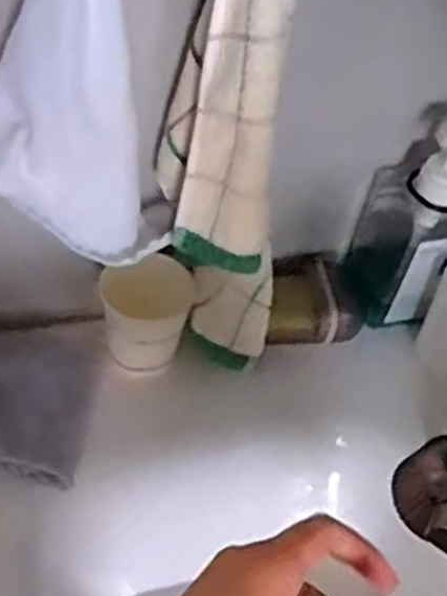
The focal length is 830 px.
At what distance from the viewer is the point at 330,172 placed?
64.7 centimetres

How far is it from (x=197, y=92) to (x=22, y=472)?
11.31 inches

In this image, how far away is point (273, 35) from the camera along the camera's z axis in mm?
465

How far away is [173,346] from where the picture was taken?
0.657m

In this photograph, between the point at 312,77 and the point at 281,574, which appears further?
the point at 312,77

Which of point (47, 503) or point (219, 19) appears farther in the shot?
point (47, 503)

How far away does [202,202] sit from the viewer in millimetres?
552

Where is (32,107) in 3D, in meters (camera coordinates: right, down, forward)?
(-0.112, -0.113, 0.479)

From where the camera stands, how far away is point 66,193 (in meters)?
0.515

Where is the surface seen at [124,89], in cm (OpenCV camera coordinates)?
(-6.0, -12.6, 49.3)

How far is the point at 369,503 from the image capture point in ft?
2.100

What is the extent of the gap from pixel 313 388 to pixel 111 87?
31.1 cm

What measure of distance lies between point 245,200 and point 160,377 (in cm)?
18.5

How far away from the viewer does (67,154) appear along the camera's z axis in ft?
1.643

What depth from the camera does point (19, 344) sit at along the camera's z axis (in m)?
0.642

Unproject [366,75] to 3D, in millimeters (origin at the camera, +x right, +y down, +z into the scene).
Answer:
(100, -156, 590)

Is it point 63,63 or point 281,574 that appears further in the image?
point 63,63

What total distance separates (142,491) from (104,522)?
3.8 centimetres

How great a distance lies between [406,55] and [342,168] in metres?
0.097

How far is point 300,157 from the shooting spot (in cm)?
62.1

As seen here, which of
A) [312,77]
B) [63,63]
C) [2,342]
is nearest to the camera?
[63,63]

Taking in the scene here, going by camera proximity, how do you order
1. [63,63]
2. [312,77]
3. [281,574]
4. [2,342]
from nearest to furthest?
[281,574]
[63,63]
[312,77]
[2,342]

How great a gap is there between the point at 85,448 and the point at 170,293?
144 millimetres
